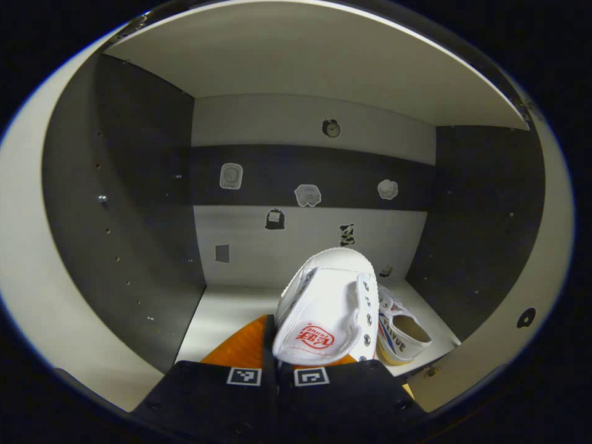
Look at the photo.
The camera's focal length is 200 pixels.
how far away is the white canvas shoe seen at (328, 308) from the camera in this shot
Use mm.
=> 115 millimeters
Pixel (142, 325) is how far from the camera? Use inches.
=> 5.2 inches
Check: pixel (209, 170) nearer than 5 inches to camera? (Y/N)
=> N
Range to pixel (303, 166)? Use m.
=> 0.316 meters
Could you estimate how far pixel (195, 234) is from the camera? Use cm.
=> 33.2 centimeters
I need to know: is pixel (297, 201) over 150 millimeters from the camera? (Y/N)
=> Y
